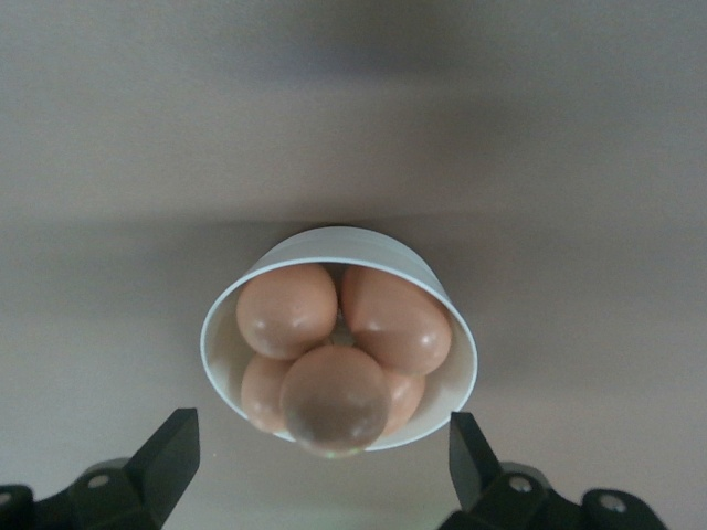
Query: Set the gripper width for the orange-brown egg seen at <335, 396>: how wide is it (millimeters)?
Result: about 44 mm
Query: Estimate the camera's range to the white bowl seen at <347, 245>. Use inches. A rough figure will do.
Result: about 7 in
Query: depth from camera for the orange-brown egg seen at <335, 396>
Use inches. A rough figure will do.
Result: about 6 in
